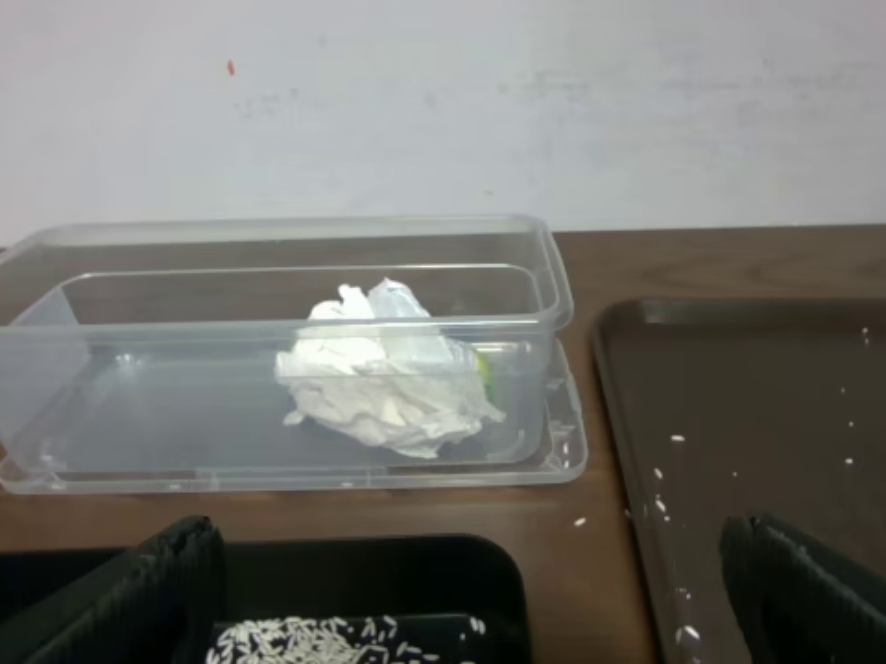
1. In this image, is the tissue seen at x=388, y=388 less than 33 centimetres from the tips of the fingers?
yes
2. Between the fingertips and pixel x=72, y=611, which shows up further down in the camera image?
pixel x=72, y=611
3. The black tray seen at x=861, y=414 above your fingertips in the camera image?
yes
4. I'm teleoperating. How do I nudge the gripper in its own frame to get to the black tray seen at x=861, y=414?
right: 23.8 centimetres / down: 13.1 centimetres / forward: 23.2 centimetres
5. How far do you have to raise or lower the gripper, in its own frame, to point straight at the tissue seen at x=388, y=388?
down: 9.5 centimetres
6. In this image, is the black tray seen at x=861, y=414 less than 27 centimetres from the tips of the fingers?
no
